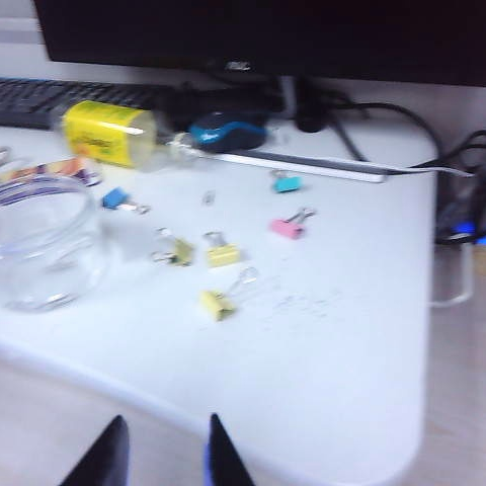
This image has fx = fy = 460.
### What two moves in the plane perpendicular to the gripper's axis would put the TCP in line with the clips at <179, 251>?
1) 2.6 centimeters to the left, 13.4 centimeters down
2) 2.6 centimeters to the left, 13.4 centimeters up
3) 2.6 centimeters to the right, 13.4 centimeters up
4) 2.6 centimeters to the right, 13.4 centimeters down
1)

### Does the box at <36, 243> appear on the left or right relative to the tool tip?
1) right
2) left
2)

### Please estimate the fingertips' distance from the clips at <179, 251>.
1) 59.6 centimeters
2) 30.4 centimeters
2)

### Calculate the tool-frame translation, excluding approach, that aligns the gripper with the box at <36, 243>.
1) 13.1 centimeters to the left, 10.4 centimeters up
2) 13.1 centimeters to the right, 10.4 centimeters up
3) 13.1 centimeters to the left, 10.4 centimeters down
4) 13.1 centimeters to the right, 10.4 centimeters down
3)

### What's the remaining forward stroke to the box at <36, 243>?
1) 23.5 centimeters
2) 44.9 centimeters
1)

